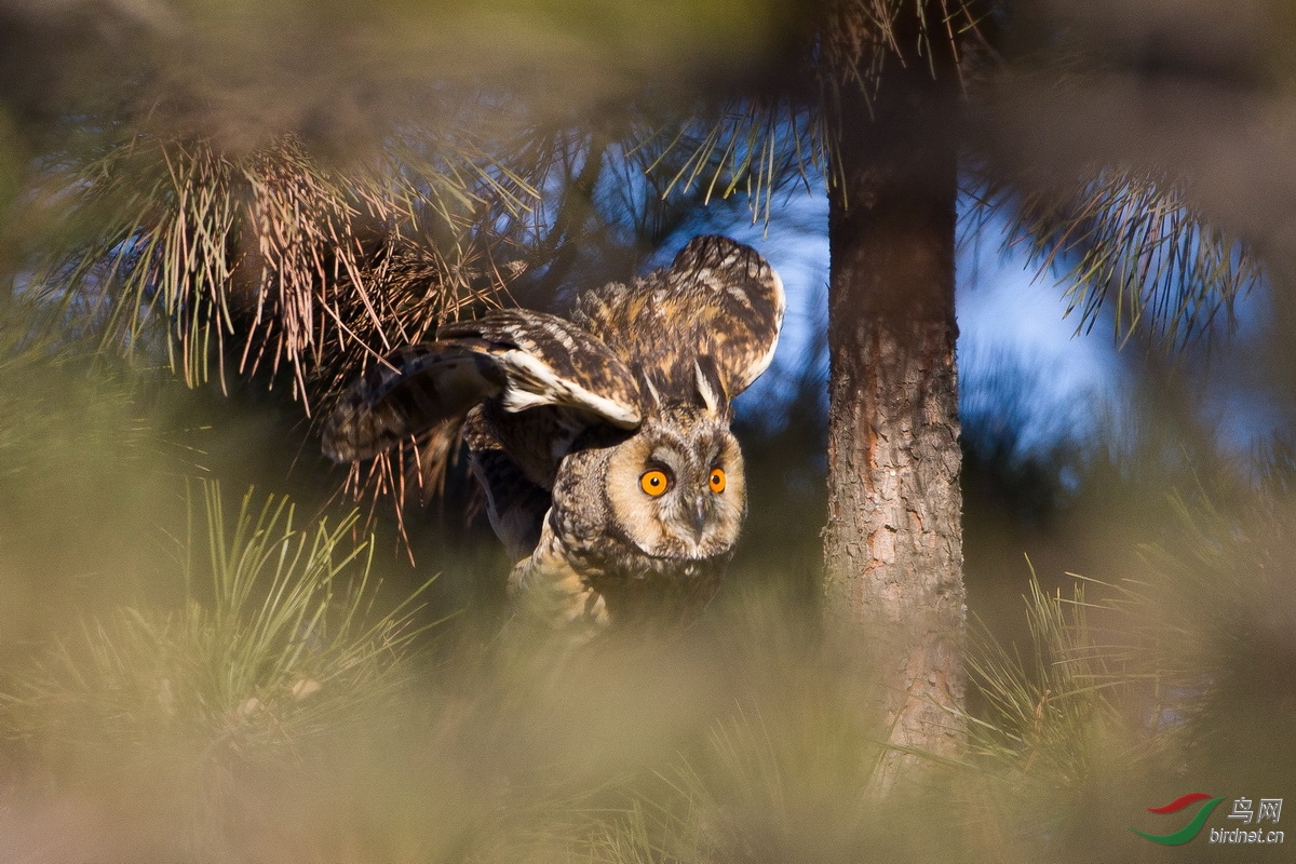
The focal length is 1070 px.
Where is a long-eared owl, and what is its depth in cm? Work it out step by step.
Position in the image: (596, 430)
Opposite edges: (332, 457), (767, 364)
Apparent size = √((767 - 332)² + (457 - 364)²) = 445 px
Physical size ≈ 20.0 cm
Distance from the camera = focal length · physical size / apparent size = 1070 · 20.0 / 445 = 48.1 cm
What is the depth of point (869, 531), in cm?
47.1
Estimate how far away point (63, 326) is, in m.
0.365
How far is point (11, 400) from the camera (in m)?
0.339
